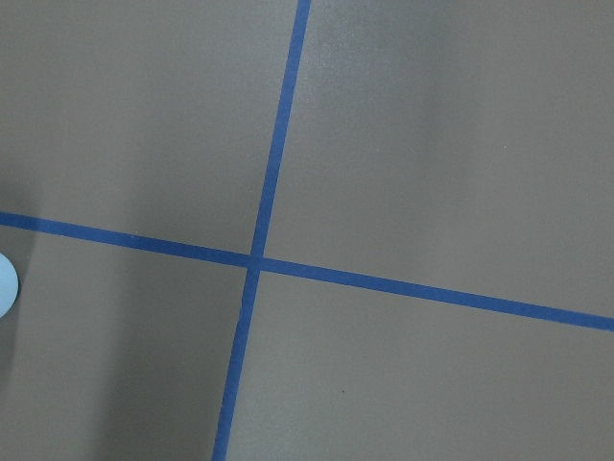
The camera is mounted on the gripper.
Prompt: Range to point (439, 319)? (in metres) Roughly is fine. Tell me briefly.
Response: From the viewpoint of this photo, point (439, 319) is 0.34 m away.

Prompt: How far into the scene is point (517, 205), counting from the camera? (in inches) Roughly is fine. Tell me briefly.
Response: The depth of point (517, 205) is 14 in.

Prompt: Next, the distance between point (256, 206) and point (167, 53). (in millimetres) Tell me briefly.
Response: Going straight from point (256, 206) to point (167, 53) covers 140 mm.

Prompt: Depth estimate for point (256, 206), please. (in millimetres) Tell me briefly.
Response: Along the camera's viewing axis, point (256, 206) is 342 mm out.

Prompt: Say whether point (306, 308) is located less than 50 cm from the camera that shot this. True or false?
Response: True

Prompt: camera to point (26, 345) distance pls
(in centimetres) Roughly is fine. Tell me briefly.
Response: The z-distance from the camera to point (26, 345) is 33 cm.

